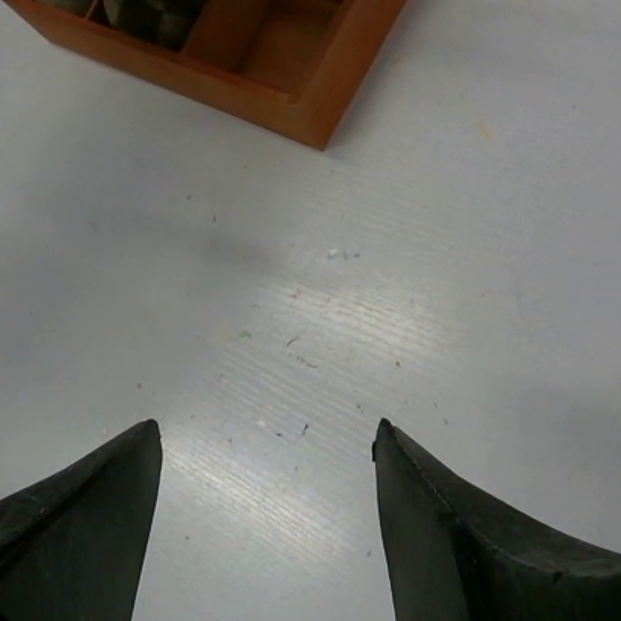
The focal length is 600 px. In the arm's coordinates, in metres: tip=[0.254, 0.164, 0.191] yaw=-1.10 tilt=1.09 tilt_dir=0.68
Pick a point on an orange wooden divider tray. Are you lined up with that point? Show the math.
Orange wooden divider tray: pixel (283, 64)
Where the gripper would land, going straight down: (412, 455)
Offset right in the picture ≈ -0.071 m
Offset up in the picture ≈ 0.244 m
Picture right, in the arm's axes = (cos(yaw), sin(yaw)) = (cos(-1.10), sin(-1.10)) = (0.454, -0.891)
Picture up, in the arm's axes = (-sin(yaw), cos(yaw)) = (0.891, 0.454)
Move = offset right × picture right + offset up × picture up = -0.071 × (0.454, -0.891) + 0.244 × (0.891, 0.454) = (0.185, 0.174) m
New position = tip + move = (0.254, 0.164) + (0.185, 0.174) = (0.439, 0.338) m
Distance to move = √(0.185² + 0.174²) = 0.254 m
Lined up (within 0.02 m)? 0.254 ≥ 0.02, so no
